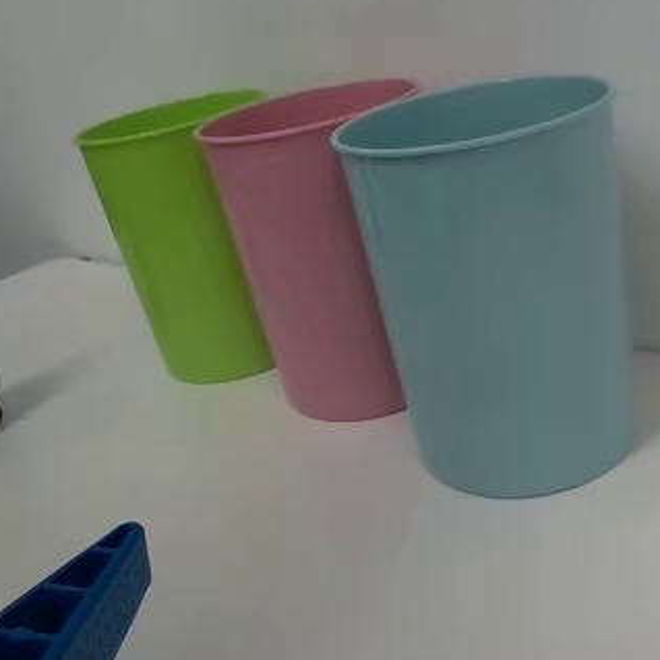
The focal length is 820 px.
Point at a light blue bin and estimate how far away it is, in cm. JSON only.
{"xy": [497, 249], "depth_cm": 41.8}
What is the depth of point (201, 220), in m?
0.649
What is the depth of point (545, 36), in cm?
55.8
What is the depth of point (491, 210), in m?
0.408
